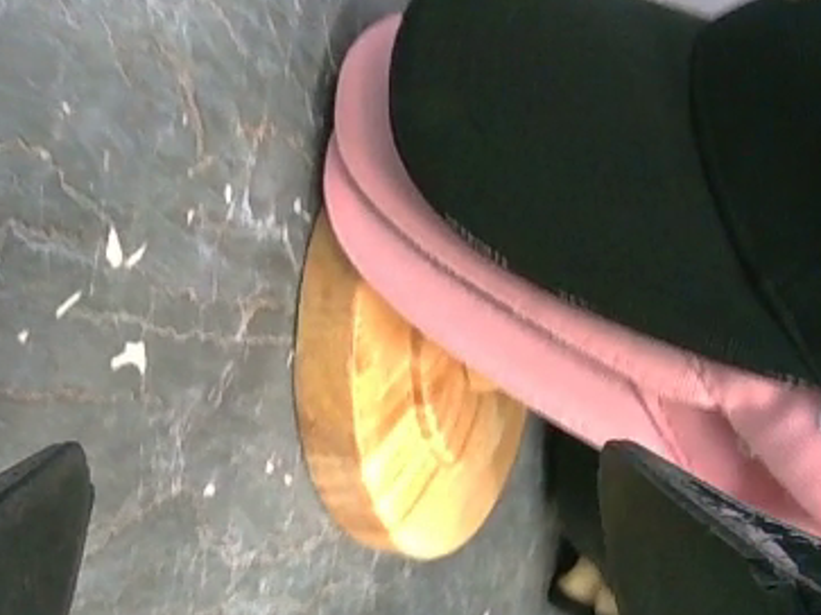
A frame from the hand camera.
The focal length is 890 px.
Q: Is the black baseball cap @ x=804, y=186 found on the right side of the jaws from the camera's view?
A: yes
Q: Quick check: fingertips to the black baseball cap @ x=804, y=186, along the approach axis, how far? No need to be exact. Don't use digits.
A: six centimetres
